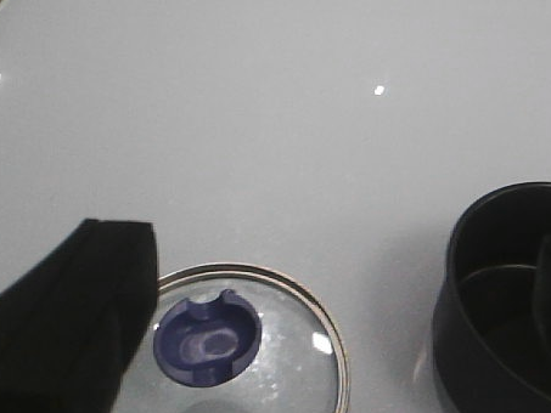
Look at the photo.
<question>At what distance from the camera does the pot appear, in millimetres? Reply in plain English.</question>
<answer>The estimated depth of the pot from the camera is 345 millimeters.</answer>
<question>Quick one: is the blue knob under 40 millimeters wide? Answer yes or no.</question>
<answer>No.</answer>
